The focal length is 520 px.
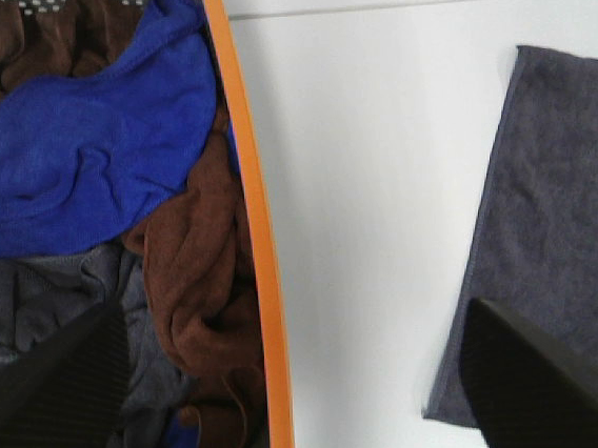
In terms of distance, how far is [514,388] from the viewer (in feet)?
0.327

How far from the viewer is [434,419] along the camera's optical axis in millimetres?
415

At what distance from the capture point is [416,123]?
450mm

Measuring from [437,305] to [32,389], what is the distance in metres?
0.382

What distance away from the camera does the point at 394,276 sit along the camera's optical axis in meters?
0.431

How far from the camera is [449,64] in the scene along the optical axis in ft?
1.505

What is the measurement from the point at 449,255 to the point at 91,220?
0.283 metres

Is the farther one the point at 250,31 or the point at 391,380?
the point at 250,31

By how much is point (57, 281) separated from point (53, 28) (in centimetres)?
18.2

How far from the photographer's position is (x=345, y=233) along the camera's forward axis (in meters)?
0.434

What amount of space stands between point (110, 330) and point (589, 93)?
0.474 meters

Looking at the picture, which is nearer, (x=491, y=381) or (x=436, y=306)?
(x=491, y=381)

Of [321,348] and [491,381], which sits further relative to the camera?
[321,348]

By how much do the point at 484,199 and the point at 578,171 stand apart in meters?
0.084

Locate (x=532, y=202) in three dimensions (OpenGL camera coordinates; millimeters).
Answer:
(196, 18, -442)

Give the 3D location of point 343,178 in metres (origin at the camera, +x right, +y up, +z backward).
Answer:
(0.038, 0.039, -0.441)

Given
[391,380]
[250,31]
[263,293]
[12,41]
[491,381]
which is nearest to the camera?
[491,381]

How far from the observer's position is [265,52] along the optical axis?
0.455 meters

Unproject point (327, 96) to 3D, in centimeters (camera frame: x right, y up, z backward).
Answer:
(2.5, 11.2, -45.1)

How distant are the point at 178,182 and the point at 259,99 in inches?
4.70

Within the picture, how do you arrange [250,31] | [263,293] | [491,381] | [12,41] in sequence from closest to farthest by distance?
[491,381] < [263,293] < [12,41] < [250,31]

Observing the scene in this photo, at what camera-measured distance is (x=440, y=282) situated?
43.1 centimetres

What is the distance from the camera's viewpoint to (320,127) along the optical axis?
0.447 m
